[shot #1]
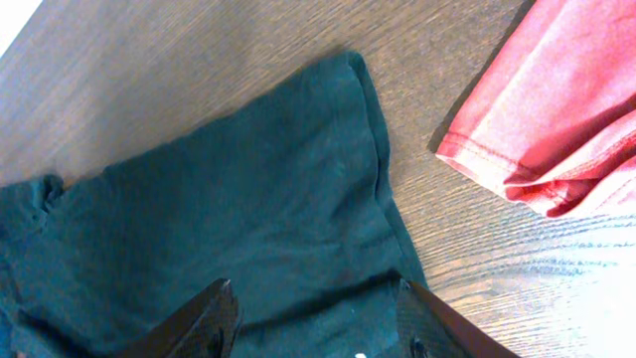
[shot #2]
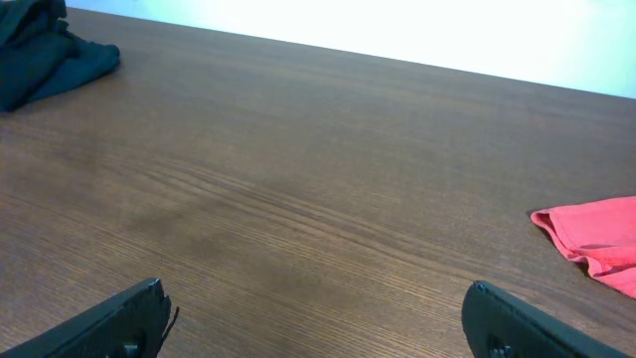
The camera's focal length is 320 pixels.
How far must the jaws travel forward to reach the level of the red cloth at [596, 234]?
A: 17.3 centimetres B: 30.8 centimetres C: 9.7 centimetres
A: 17.3 centimetres
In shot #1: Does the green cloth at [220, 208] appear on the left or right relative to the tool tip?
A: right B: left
B: left
